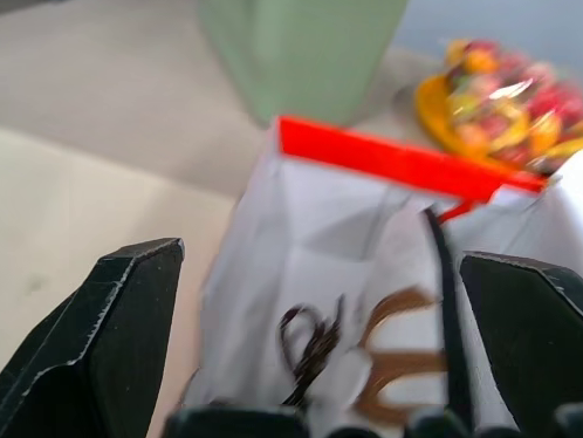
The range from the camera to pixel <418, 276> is 19cm.
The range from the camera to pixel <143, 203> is 29cm.
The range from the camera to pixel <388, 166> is 25cm.
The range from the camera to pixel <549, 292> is 7cm.
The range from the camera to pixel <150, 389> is 8cm.
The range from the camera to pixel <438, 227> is 22cm.
